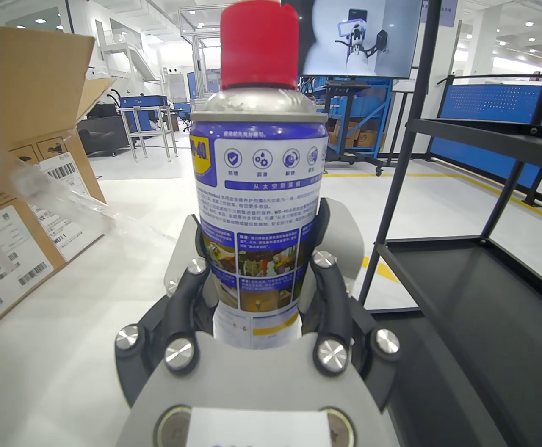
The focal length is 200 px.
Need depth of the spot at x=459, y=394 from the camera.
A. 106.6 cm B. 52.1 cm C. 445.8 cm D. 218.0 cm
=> B
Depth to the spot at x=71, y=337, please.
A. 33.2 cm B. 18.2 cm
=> B
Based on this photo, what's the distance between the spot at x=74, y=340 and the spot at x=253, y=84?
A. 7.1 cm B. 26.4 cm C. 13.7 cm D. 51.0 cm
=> B
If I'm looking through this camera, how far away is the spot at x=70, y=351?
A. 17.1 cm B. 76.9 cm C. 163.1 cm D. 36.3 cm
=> A
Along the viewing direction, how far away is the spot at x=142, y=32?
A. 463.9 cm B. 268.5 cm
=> A
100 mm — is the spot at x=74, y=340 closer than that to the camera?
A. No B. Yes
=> A
